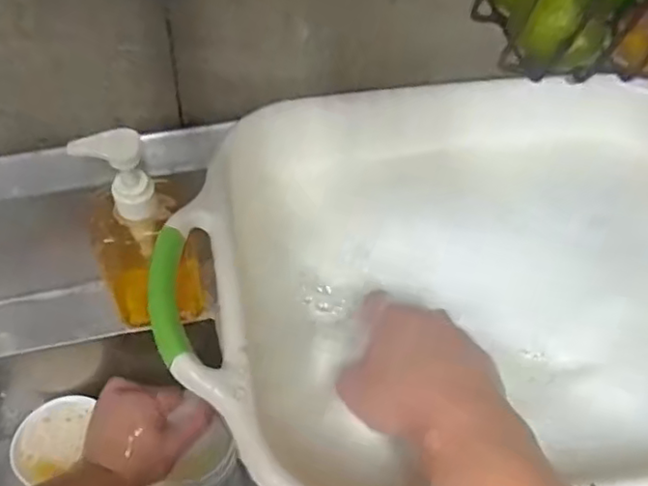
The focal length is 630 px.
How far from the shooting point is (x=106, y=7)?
43.4cm

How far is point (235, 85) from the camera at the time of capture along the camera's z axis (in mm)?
517

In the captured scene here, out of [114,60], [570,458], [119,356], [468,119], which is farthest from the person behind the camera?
[119,356]

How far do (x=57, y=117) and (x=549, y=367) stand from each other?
1.373 feet

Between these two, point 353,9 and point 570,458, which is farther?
point 353,9

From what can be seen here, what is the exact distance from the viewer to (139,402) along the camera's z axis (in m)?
0.56

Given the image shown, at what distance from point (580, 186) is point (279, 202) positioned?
9.83 inches

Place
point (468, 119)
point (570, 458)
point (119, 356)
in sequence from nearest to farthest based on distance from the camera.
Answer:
point (570, 458), point (468, 119), point (119, 356)

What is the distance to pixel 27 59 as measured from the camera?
44.6cm

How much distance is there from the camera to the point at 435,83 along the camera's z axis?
55.7 cm

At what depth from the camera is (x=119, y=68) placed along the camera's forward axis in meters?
0.47

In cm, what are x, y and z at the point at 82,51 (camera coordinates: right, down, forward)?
(-17.0, -13.1, 45.5)

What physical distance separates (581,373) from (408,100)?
10.09 inches

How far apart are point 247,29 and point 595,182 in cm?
30.3

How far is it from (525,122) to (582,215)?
0.296ft

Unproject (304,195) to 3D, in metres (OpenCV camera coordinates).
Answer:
(-0.017, -0.035, 0.517)

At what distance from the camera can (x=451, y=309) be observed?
51.4 cm

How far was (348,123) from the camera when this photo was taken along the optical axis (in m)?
0.54

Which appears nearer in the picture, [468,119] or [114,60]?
[114,60]

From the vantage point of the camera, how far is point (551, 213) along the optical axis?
55.0 centimetres

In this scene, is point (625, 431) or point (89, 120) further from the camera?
point (89, 120)

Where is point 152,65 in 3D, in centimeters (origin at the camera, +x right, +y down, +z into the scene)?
(-12.8, -12.7, 48.0)

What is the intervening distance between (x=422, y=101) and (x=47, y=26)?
0.29 metres
